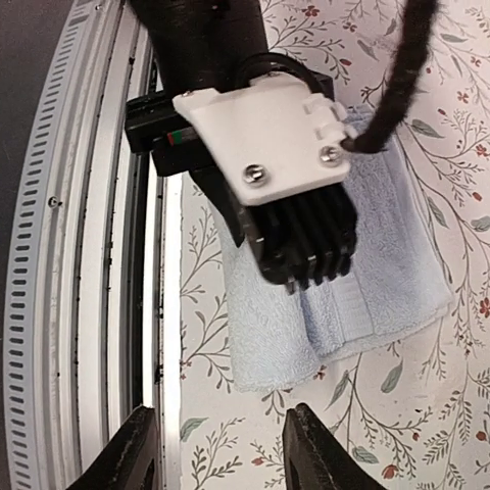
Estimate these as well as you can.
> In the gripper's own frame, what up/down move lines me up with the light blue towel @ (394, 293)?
down 4.3 centimetres
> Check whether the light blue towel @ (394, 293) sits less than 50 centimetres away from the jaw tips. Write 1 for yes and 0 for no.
1
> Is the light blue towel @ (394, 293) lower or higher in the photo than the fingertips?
higher
